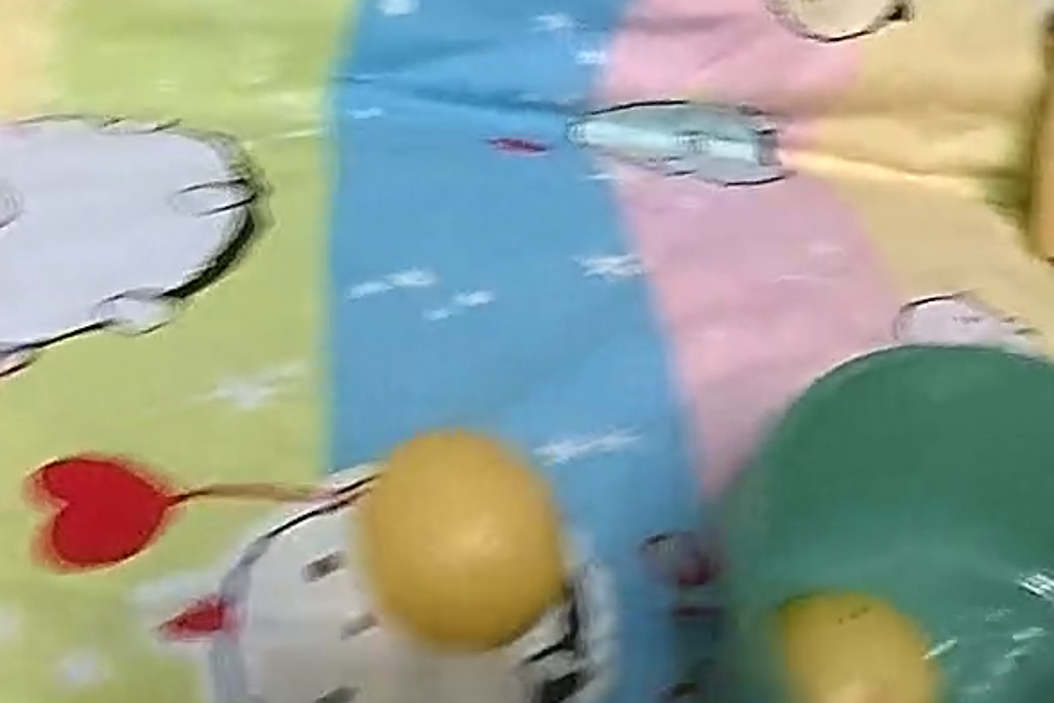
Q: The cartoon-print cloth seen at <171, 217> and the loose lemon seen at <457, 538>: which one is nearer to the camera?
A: the loose lemon
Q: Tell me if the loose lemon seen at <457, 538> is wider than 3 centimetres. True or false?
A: true
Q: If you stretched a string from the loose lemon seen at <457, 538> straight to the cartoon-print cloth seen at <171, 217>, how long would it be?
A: 19.4 centimetres
